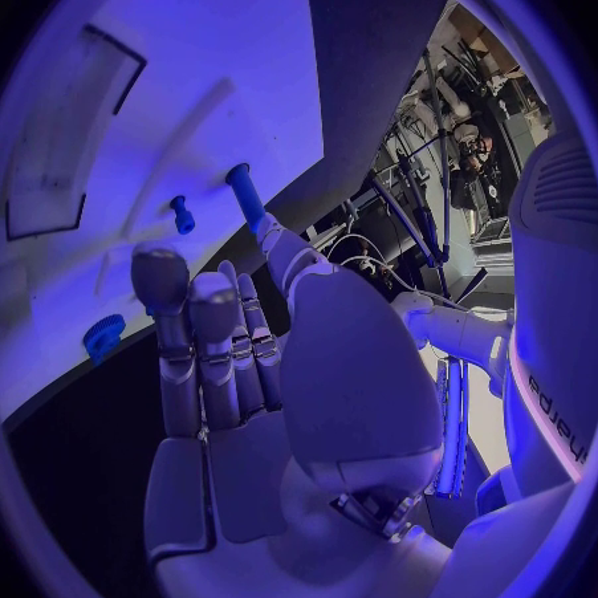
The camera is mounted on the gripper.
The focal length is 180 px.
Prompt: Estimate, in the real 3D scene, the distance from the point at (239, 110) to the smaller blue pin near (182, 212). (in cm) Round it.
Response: 6 centimeters

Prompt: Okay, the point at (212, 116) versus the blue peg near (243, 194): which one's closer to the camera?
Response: The point at (212, 116)

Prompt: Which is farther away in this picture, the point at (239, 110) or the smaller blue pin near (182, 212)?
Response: The smaller blue pin near (182, 212)

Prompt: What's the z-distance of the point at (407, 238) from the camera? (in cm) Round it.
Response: 128 centimeters

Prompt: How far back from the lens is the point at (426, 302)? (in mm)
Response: 374 millimeters

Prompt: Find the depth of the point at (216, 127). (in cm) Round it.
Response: 8 centimeters

